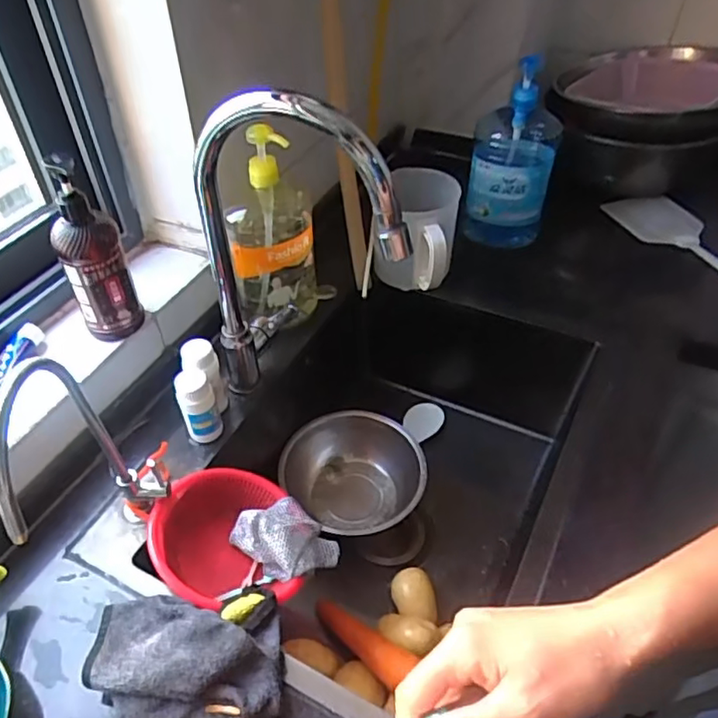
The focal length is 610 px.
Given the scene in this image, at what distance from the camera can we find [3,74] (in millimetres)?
663

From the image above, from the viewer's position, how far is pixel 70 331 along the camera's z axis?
0.747m

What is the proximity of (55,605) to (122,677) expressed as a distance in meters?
0.132

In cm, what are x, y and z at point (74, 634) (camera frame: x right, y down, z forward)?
(-27.5, 26.6, 55.3)

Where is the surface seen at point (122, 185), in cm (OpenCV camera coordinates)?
(-31.6, -23.0, 79.9)

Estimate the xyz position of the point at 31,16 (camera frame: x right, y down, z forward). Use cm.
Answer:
(-34.6, -36.0, 63.2)

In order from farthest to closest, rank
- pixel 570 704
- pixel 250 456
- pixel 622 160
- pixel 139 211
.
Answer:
pixel 622 160 → pixel 250 456 → pixel 139 211 → pixel 570 704

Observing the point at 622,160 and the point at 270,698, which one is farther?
the point at 622,160

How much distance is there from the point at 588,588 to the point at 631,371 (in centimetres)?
31.6

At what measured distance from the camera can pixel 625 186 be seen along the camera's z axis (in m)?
1.073

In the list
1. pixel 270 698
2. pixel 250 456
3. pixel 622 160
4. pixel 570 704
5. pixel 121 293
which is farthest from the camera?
pixel 622 160

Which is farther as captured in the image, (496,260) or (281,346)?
(496,260)

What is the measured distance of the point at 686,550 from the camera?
0.365 m

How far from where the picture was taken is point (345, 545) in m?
0.840

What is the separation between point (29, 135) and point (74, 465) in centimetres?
39.9

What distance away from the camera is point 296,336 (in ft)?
2.898

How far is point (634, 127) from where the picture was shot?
1.080 m

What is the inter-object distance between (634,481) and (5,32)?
2.718ft

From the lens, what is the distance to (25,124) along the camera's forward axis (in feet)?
2.307

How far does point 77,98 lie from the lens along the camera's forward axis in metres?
0.702

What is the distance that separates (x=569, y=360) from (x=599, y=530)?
30.2cm

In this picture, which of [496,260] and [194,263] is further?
[496,260]

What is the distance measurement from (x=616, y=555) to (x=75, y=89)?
772 mm
